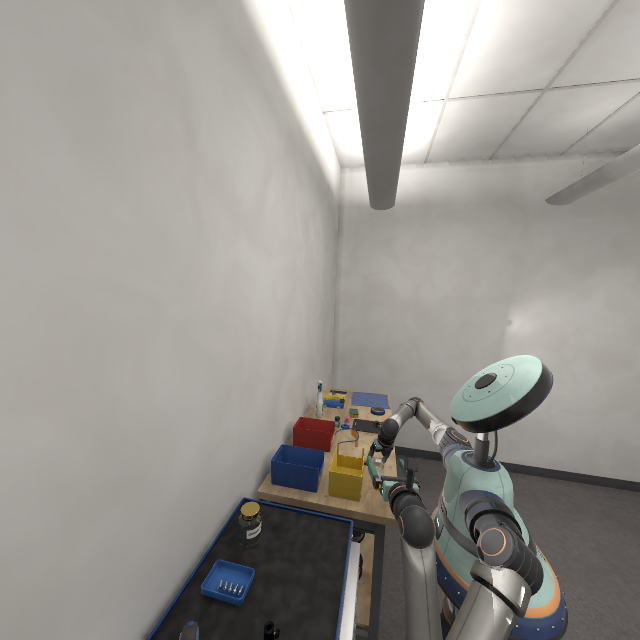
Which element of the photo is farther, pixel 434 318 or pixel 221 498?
pixel 434 318

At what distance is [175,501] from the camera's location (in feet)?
2.50

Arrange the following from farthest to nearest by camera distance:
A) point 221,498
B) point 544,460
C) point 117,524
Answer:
point 544,460 → point 221,498 → point 117,524

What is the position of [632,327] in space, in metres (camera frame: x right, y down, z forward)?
(2.958, 0.071, 2.604)

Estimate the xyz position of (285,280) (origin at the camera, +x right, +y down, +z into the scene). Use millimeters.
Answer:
(-191, -219, 1527)

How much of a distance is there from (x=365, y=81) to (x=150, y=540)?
1.71m

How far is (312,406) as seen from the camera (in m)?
2.27

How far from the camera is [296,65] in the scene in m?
1.50

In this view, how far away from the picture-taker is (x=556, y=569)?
1.89 metres

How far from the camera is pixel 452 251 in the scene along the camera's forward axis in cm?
288.3

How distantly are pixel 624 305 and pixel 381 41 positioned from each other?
127.91 inches

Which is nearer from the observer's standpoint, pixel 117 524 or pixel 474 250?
pixel 117 524

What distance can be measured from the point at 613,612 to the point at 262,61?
3.47m

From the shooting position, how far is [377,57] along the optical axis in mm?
1006

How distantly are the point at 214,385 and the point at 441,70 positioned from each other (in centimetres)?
220.9

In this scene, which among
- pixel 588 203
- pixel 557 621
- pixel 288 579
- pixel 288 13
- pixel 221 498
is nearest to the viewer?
pixel 557 621

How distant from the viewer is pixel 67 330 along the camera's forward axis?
474mm

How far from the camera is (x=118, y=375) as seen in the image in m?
0.57

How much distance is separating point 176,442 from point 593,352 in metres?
3.63

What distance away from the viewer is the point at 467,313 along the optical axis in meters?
2.90

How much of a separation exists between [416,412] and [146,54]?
4.862 feet

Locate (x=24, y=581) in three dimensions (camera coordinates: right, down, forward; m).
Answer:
(-0.466, 0.413, 0.434)

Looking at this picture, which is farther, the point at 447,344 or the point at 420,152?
the point at 447,344
